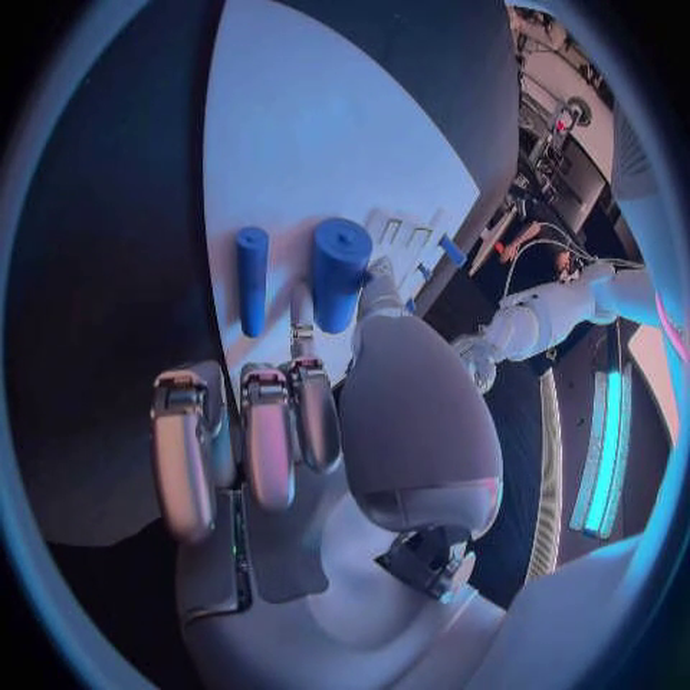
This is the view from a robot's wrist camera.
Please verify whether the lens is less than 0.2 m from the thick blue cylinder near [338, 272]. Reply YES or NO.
YES

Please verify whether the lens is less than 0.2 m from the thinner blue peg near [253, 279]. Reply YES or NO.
YES

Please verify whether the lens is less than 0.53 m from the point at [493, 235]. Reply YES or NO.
NO

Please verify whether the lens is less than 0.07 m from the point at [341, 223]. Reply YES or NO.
NO

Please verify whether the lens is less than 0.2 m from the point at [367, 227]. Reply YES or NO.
YES

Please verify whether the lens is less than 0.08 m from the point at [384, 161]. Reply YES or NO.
NO

